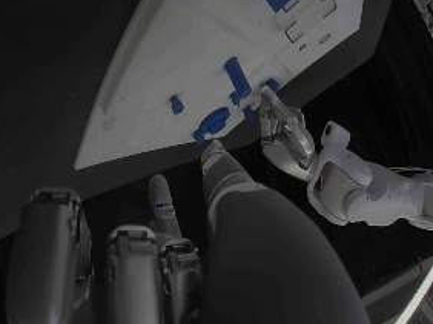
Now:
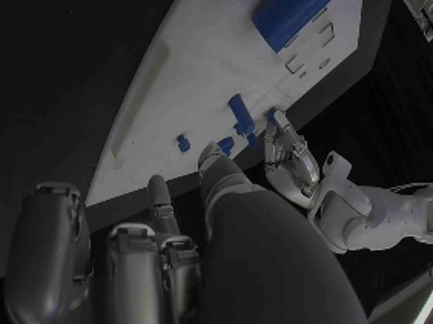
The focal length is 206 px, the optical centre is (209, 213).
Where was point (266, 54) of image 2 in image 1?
[265, 18]
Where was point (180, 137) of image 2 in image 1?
[173, 98]
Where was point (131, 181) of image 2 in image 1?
[122, 145]
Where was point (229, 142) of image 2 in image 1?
[225, 112]
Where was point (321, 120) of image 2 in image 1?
[319, 103]
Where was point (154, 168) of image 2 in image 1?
[147, 134]
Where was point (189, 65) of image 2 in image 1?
[185, 17]
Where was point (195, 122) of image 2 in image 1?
[190, 83]
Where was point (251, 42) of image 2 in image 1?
[250, 3]
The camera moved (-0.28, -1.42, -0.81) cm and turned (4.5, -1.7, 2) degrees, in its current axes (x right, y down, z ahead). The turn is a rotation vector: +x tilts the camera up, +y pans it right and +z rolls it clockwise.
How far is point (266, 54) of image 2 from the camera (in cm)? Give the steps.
Match in image 1: (265, 18)
Lens distortion: too large to triangulate
Depth by eye ≈ 20.2 cm
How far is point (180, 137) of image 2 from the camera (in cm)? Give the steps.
Match in image 1: (173, 98)
Lens distortion: too large to triangulate
Depth by eye ≈ 22.8 cm
